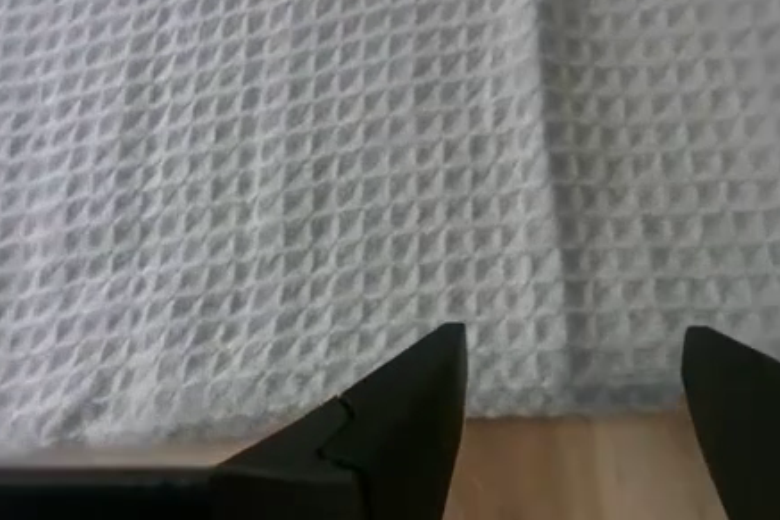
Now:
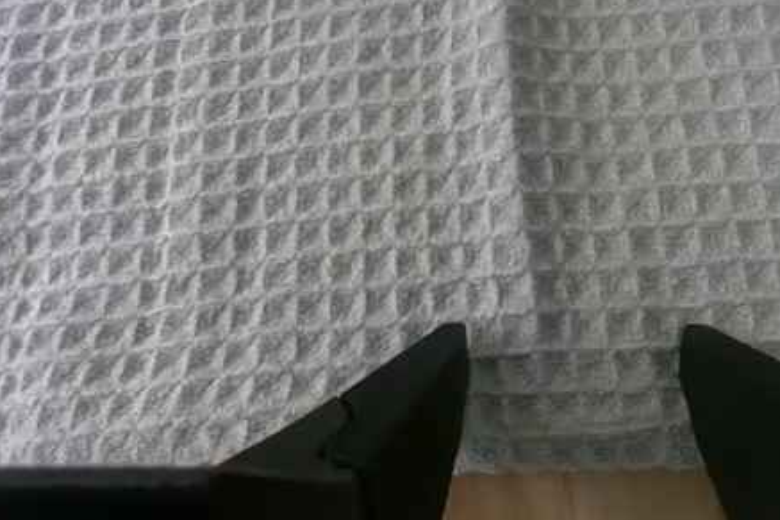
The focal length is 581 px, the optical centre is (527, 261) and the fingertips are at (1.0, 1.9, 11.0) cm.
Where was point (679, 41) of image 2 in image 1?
[684, 59]
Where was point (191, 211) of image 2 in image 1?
[276, 204]
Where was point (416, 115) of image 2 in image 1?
[462, 120]
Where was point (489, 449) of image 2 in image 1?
[522, 396]
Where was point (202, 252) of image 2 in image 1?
[285, 238]
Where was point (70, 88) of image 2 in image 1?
[174, 104]
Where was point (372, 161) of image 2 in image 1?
[425, 159]
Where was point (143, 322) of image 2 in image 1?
[237, 296]
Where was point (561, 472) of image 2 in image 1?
[584, 414]
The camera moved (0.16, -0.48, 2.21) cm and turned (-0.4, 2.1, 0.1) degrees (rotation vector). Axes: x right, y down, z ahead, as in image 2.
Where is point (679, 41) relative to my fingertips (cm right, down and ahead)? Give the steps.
Match in image 1: (684, 59)
Lens distortion: small
Without the rotation = (684, 59) rotated by (0.4, -2.1, -0.1) degrees = (661, 56)
Disparity in x = 661 - 679 = -18 px
Pixels from centre = 661 - 527 = 134 px
Depth = (focal length * move right - pixels from centre * move ahead) / disparity = (581 * 0.16 - 134 * 2.21) / (-18) = (92.96 - 296.14) / (-18) = -203.18 / (-18) = 11.3 cm
Right of the camera = (x - centre x) * depth / focal length = (679 - 527) * 11.3 / 581 = 3.0 cm
Down from the camera = (y - centre y) * depth / focal length = (41 - 261) * 11.3 / 581 = -4.3 cm
From the fingertips = (right, down, depth) - fingertips = (3.0, -4.3, 11.3) - (1.0, 1.9, 11.0) = (2.0, -6.2, 0.3) cm
If I closed now, would that point be between the fingertips? no
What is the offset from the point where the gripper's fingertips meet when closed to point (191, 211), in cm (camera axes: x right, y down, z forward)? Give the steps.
Match in image 1: (276, 204)
Lens distortion: small
Without the rotation = (276, 204) rotated by (0.4, -2.1, -0.1) degrees = (250, 199)
Disparity in x = 250 - 191 = 59 px
Pixels from centre = 250 - 527 = -277 px
Depth = (focal length * move right - pixels from centre * move ahead) / disparity = (581 * 0.16 - (-277) * 2.21) / 59 = (92.96 - (-612.17)) / 59 = 705.13 / 59 = 12.0 cm
Right of the camera = (x - centre x) * depth / focal length = (191 - 527) * 12.0 / 581 = -6.9 cm
Down from the camera = (y - centre y) * depth / focal length = (211 - 261) * 12.0 / 581 = -1.0 cm
From the fingertips = (right, down, depth) - fingertips = (-6.9, -1.0, 12.0) - (1.0, 1.9, 11.0) = (-7.9, -2.9, 1.0) cm
If I closed now, would that point be between the fingertips? no
